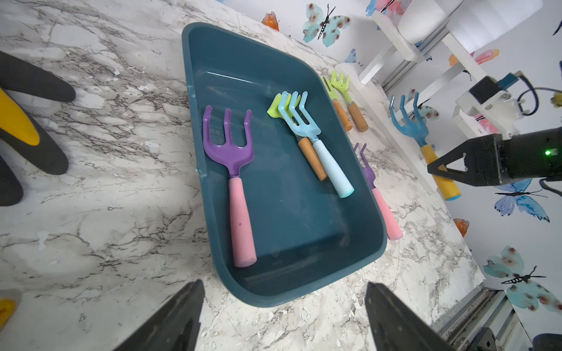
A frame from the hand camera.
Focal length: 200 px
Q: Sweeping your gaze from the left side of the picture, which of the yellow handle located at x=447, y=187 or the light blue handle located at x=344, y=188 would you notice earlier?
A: the light blue handle
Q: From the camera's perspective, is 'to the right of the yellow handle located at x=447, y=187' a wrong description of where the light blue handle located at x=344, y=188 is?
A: yes
